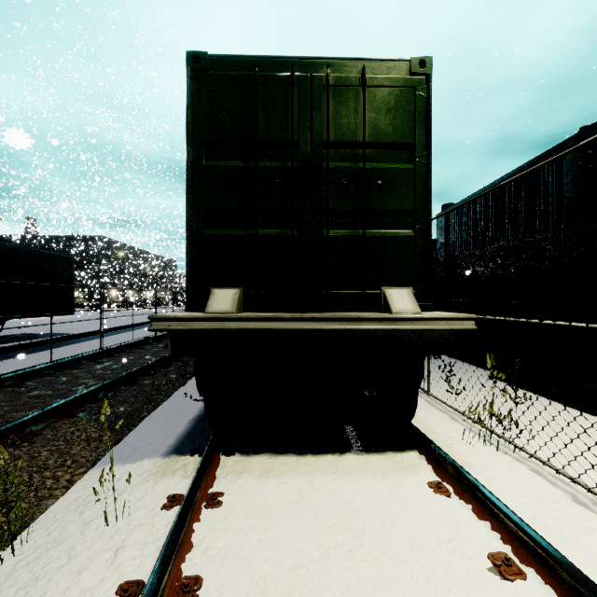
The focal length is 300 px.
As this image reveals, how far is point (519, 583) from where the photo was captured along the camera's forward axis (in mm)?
1604

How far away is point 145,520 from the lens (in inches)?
81.4

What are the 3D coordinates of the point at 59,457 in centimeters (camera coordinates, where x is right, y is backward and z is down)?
(-248, -309, 165)

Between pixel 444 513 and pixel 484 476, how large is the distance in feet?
2.44

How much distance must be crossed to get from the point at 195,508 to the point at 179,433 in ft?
4.91

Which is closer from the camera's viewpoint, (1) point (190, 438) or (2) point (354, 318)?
(2) point (354, 318)

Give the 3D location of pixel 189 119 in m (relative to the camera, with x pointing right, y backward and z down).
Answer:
(-1.10, -3.03, -1.82)

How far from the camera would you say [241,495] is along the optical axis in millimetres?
2342

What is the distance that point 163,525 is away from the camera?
6.64ft

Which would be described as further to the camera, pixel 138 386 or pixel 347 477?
pixel 138 386

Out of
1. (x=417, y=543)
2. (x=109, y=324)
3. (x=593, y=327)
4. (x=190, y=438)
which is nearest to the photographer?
(x=417, y=543)

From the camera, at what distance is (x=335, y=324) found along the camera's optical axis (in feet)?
8.67

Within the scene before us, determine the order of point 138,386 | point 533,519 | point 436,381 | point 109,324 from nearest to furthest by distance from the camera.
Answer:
point 533,519, point 138,386, point 436,381, point 109,324

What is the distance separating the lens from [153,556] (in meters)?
1.76

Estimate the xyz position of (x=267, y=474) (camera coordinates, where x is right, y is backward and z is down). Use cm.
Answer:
(-28, -264, 156)

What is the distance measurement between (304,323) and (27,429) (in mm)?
3547

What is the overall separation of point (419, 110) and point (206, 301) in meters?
3.00

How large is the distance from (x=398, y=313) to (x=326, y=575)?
1.91 m

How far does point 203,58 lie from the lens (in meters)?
3.03

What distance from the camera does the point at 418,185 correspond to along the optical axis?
10.3 feet

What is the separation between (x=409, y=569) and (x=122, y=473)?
8.13ft

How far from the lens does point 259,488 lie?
2.44 m
